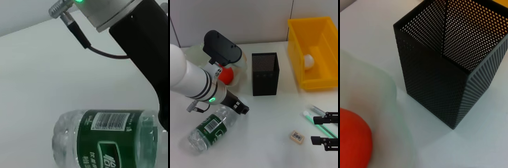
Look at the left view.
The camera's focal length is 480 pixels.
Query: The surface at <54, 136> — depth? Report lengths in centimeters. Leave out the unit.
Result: 44.7
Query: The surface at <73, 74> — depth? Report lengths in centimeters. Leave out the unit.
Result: 67.9
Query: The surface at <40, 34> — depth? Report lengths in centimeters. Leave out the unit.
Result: 87.1
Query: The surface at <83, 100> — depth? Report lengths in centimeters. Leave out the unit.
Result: 59.9
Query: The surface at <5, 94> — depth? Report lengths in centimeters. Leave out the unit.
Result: 67.1
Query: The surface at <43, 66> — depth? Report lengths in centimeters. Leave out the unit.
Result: 73.2
